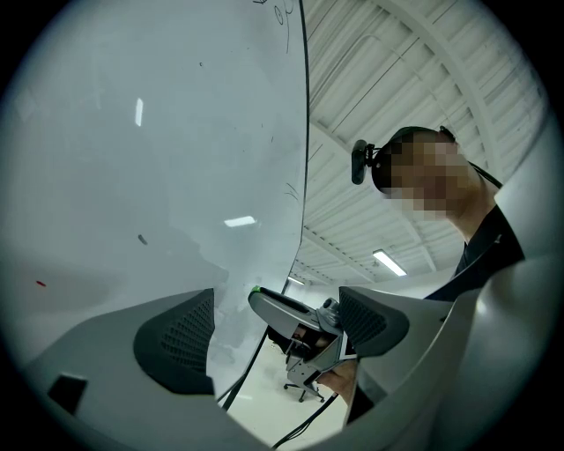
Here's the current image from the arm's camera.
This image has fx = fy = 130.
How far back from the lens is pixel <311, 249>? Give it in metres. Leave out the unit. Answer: 3.44
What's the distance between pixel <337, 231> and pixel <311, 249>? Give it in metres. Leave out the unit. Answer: 1.03
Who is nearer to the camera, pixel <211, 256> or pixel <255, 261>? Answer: pixel <211, 256>
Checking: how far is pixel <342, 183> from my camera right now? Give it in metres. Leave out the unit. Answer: 1.77
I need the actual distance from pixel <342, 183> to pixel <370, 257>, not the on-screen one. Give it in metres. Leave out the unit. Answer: 2.18
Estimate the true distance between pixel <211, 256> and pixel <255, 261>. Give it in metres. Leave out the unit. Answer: 0.13
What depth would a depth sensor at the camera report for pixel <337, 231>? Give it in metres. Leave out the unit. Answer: 2.63
